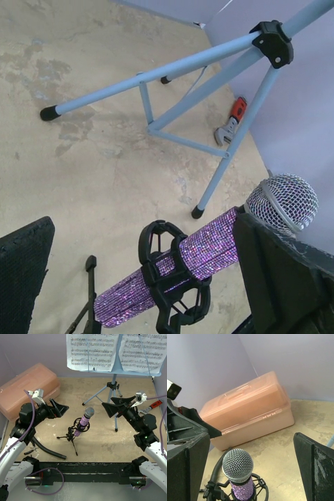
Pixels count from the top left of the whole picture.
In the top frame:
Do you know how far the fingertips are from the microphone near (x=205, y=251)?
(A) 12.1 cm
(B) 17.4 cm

A

